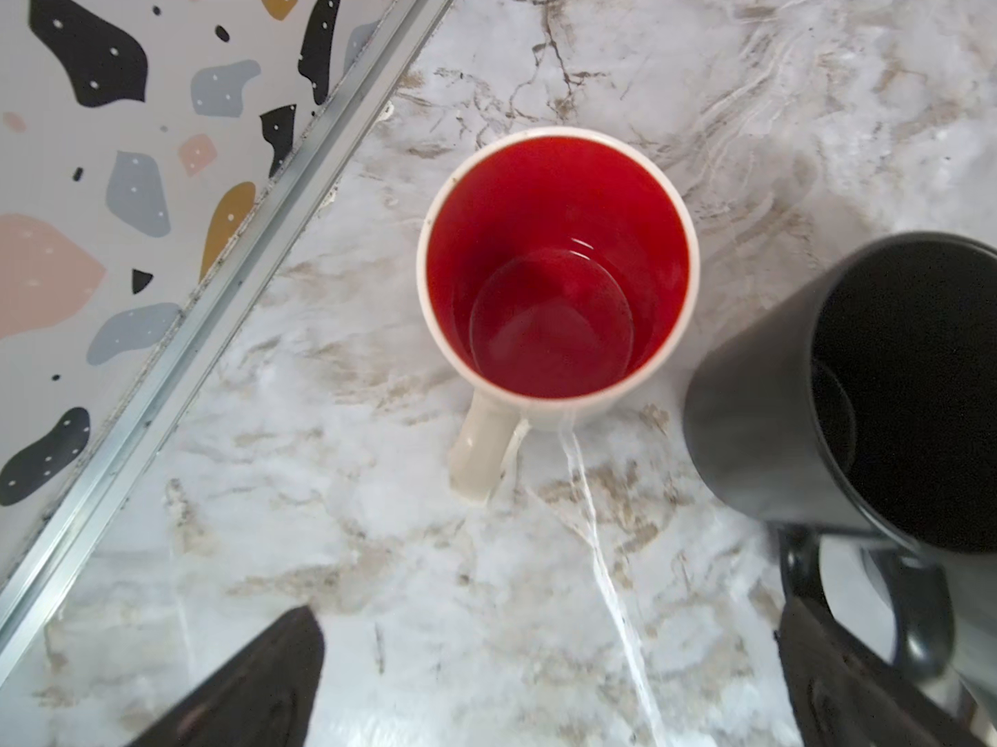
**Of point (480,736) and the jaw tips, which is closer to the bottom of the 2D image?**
point (480,736)

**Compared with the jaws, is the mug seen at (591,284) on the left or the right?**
right

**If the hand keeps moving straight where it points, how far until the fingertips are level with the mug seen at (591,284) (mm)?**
145

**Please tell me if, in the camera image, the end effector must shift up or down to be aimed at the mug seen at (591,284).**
up

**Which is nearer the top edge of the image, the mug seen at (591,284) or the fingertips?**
the mug seen at (591,284)

